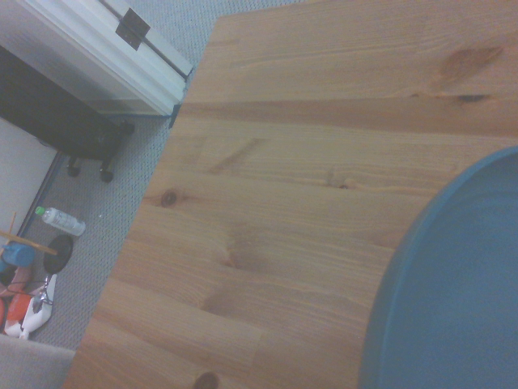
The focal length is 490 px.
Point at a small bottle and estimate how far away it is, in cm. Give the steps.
Position in the image: (61, 221)
Edge pixels: (37, 209), (83, 231)
Apparent span = √((83 − 37)² + (231 − 209)²) = 51 px
Actual span ≈ 20.2 cm
Distance from the camera = focal length × actual span ÷ apparent span = 490 × 20.2 ÷ 51 = 194.1 cm
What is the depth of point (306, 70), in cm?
53.8
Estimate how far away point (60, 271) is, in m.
2.05
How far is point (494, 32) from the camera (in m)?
0.43
